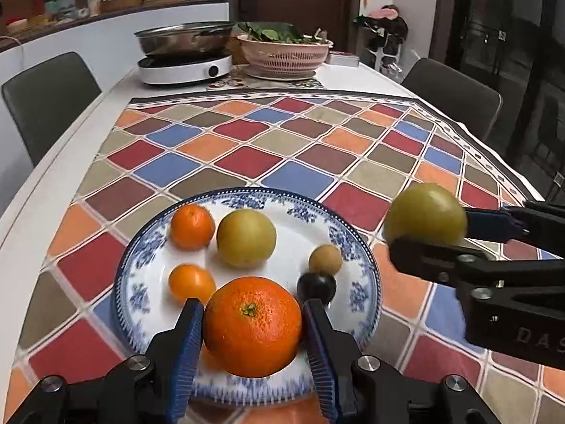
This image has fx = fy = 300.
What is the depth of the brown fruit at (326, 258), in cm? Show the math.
Real size ~ 2.8 cm
Endpoints: (310, 255), (343, 262)
Size in the image = sqrt((343 - 310)**2 + (262 - 255)**2) = 34 px
Depth = focal length * real size / size in the image = 300 * 2.8 / 34 = 24.7 cm
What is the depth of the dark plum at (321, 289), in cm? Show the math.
Real size ~ 3.0 cm
Endpoints: (296, 287), (336, 291)
Size in the image = sqrt((336 - 296)**2 + (291 - 287)**2) = 40 px
Depth = focal length * real size / size in the image = 300 * 3.0 / 40 = 22.5 cm
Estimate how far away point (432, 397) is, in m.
0.063
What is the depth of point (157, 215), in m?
0.284
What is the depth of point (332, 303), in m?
0.225
